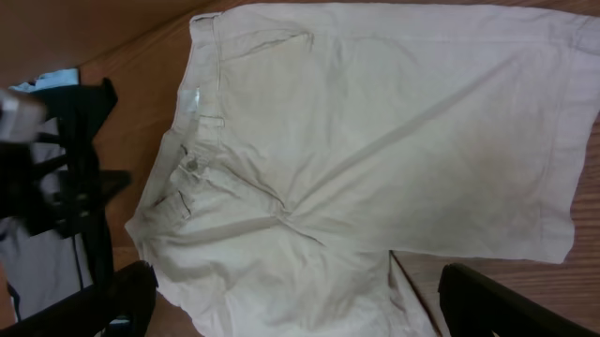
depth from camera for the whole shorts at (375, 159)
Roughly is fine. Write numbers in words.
Thirty-nine centimetres
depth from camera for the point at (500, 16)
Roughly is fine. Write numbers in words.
Thirty-four centimetres
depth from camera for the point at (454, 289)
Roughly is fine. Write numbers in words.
Nine centimetres
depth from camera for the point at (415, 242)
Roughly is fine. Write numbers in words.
Thirty-seven centimetres
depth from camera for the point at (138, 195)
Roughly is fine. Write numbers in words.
Fifty-six centimetres
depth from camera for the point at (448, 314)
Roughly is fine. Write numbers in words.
Nine centimetres
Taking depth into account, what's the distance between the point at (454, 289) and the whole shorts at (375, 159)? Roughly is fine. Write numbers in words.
Thirty-one centimetres
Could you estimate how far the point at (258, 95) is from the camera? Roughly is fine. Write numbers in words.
Forty-six centimetres
